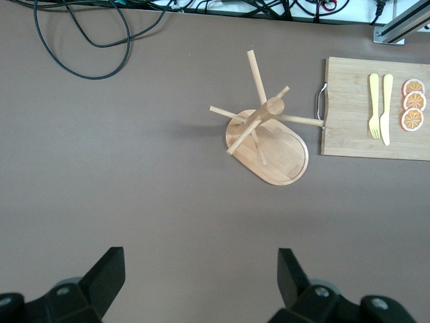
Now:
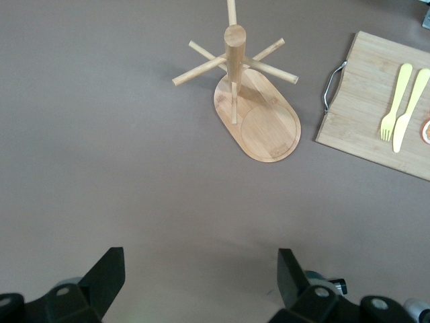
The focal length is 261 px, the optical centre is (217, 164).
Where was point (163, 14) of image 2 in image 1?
[159, 81]
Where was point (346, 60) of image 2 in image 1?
[326, 82]
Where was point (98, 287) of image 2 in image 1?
on the gripper
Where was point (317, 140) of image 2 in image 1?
[323, 153]
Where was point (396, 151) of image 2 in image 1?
[387, 144]
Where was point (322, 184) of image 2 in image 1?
[337, 188]
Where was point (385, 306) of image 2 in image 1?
on the gripper
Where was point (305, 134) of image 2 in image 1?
[311, 151]
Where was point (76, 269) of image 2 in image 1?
out of view
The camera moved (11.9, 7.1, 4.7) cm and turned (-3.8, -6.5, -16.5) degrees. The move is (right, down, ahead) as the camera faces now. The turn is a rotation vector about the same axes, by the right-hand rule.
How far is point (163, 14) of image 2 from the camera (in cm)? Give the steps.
Match in image 1: (159, 81)
Lens distortion: small
Corrected for the turn = (159, 81) rotated by (3.8, 6.5, 16.5) degrees = (217, 54)
Parallax in x = 217 - 163 = 54 px
Pixels from centre = 217 - 217 = 0 px
Depth = (focal length * move right - pixels from centre * move ahead) / parallax = (261 * 11.9 - 0 * 4.7) / 54 = (3105.9 - 0) / 54 = 3105.9 / 54 = 57.5 cm
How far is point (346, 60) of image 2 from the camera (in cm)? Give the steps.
Match in image 1: (326, 82)
Lens distortion: small
Corrected for the turn = (326, 82) rotated by (3.8, 6.5, 16.5) degrees = (388, 99)
Parallax in x = 388 - 346 = 42 px
Pixels from centre = 388 - 217 = 171 px
Depth = (focal length * move right - pixels from centre * move ahead) / parallax = (261 * 11.9 - 171 * 4.7) / 42 = (3105.9 - 803.7) / 42 = 2302.2 / 42 = 54.8 cm
